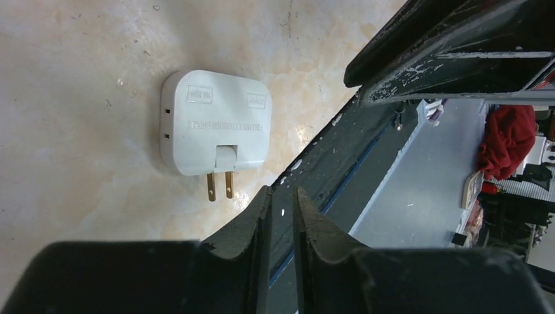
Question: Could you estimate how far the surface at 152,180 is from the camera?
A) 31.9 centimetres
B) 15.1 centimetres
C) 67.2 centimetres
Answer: B

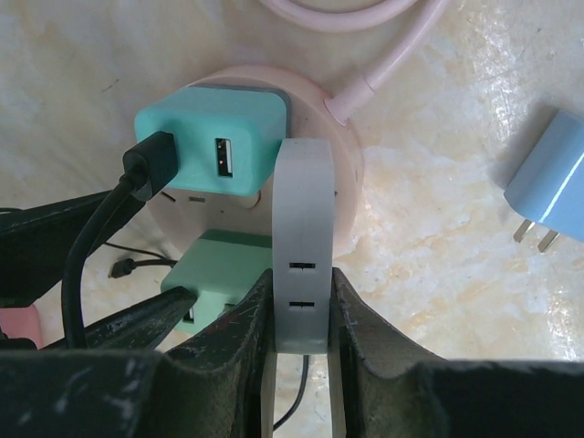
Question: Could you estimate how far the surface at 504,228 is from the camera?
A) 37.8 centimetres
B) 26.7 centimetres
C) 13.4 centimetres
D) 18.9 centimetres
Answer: D

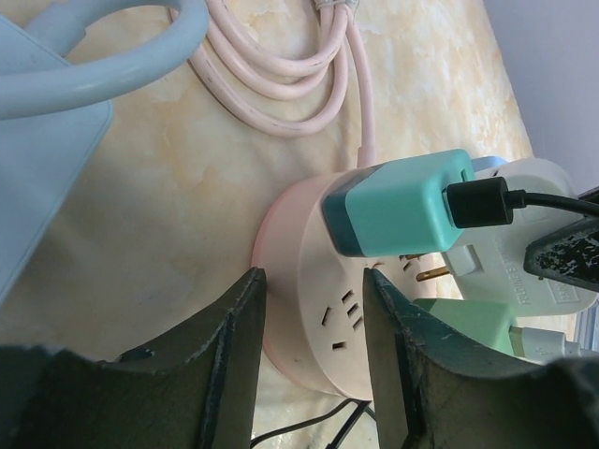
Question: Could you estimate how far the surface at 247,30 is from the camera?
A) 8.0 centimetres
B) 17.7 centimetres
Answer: B

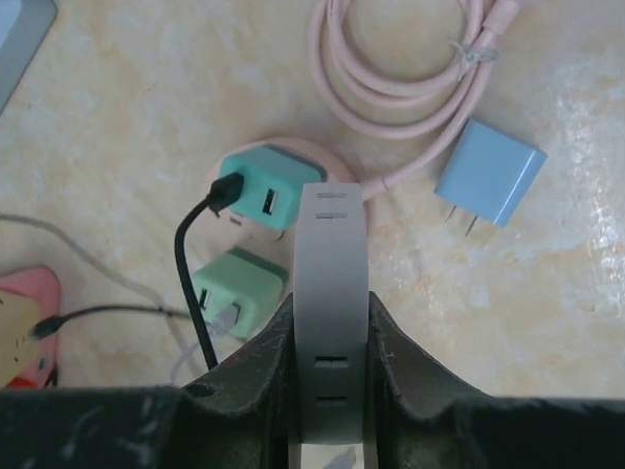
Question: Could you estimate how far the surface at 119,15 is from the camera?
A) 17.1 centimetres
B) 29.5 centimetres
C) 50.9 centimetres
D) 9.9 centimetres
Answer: B

